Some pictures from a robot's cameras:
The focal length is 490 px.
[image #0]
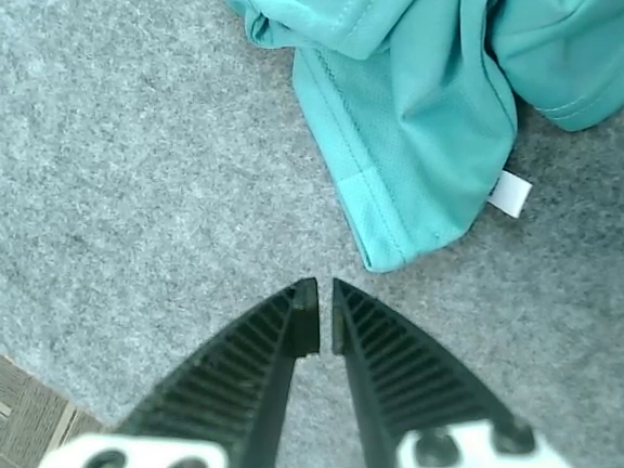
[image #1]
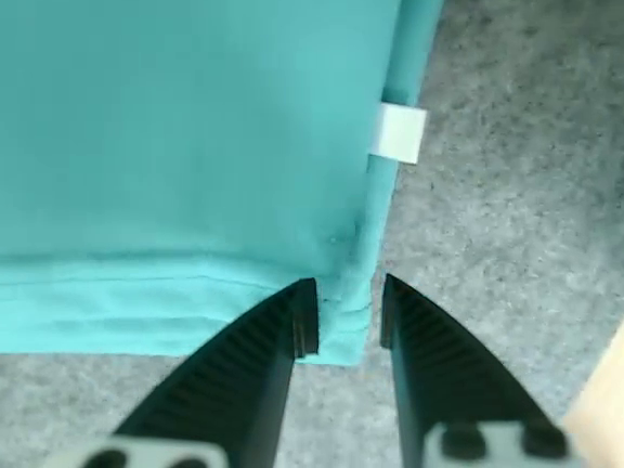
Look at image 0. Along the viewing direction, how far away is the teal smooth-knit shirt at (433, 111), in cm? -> around 17.8 cm
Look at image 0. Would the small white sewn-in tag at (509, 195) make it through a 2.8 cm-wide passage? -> yep
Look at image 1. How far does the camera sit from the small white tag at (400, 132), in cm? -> around 12.5 cm
